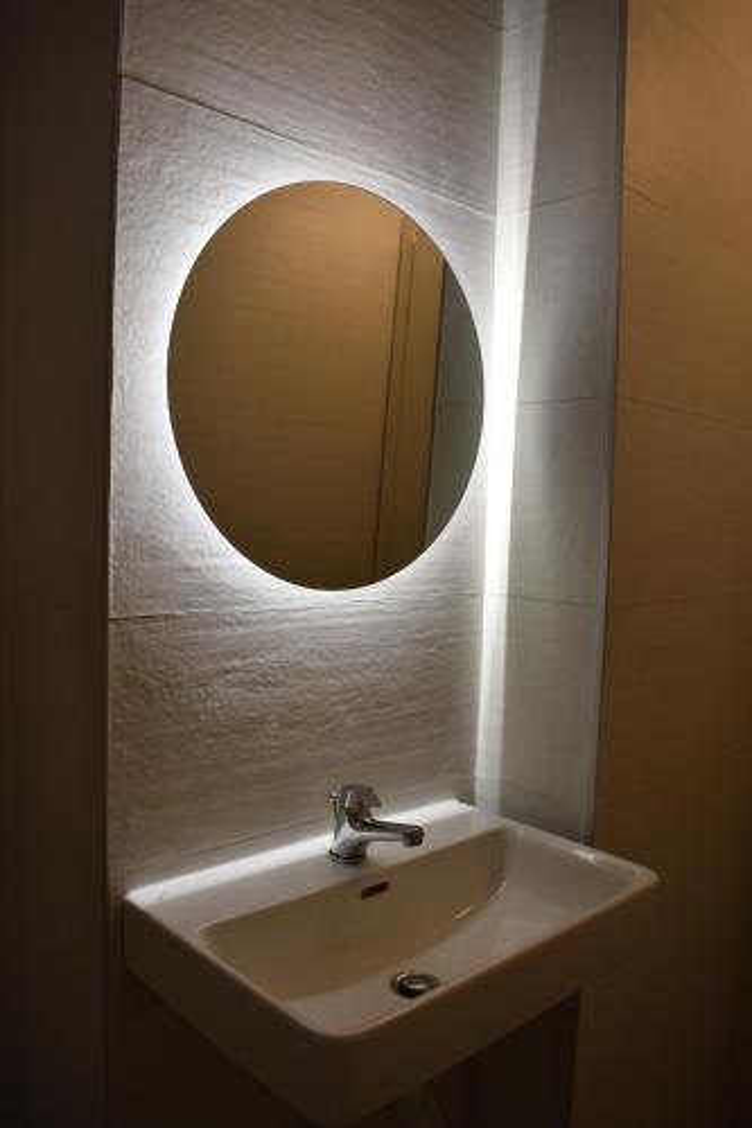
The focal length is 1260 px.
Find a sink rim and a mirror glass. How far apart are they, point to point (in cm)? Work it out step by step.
Sink rim: pixel (373, 865), depth ≈ 173.0 cm
Mirror glass: pixel (324, 384), depth ≈ 175.6 cm
Offset in the image plane ≈ 66.6 cm
Depth offset = 175.6 − 173.0 = 2.6 cm
Straight-line distance = √(offset in the image plane² + depth offset²) = √(66.6² + 2.6²) = 66.7 cm
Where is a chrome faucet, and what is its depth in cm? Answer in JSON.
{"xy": [364, 824], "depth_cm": 169.7}
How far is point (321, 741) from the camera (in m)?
1.78
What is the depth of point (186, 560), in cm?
161.4
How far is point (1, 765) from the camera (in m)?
1.82
